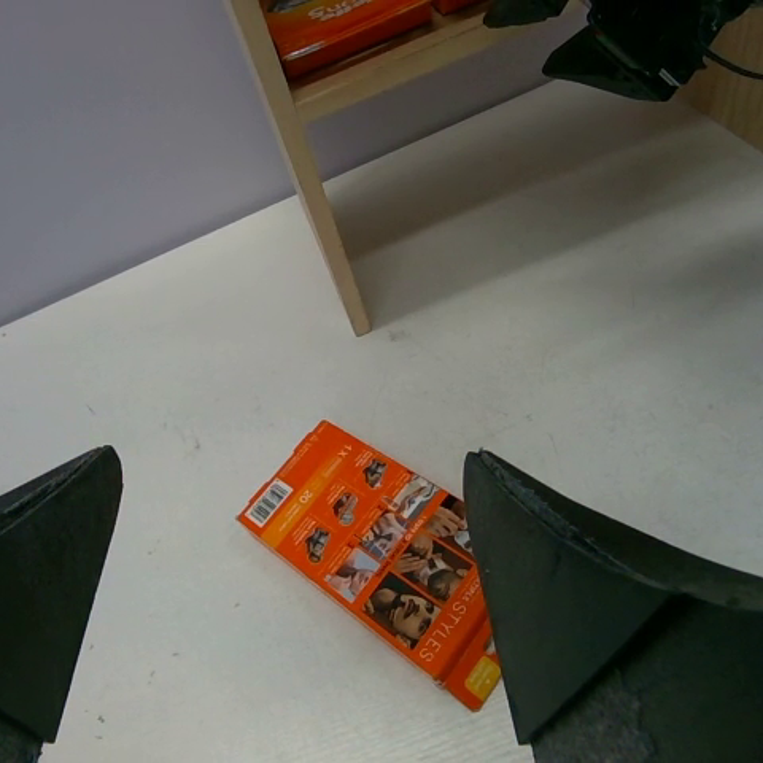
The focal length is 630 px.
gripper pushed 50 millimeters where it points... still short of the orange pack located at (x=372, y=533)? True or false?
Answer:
True
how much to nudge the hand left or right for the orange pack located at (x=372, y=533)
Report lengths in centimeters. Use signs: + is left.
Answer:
-4.1
